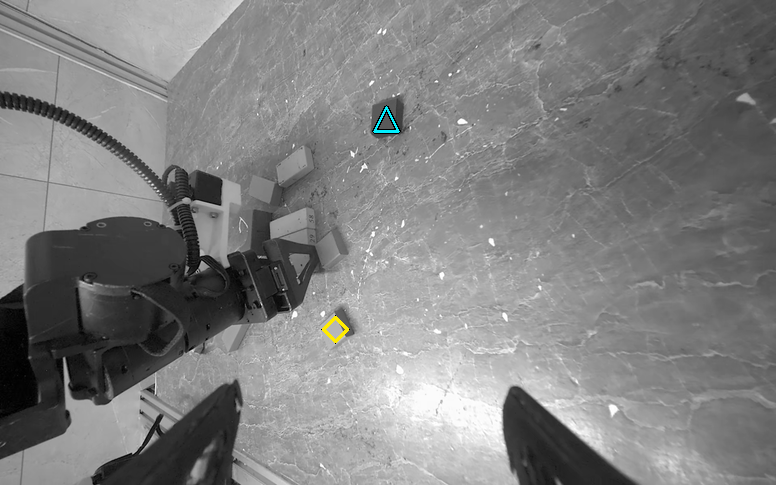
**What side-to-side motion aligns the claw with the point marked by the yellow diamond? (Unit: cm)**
I need to move sideways to line up with the point marked by the yellow diamond, and the move is 3.6 cm left.

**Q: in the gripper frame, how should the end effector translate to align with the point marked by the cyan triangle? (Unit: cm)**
The planar move that aligns the end effector with the point marked by the cyan triangle is 1.9 cm right and 7.0 cm up.

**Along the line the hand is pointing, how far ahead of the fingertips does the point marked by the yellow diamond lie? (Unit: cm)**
The fingertips would come level with the point marked by the yellow diamond after a forward move of 16.3 cm.

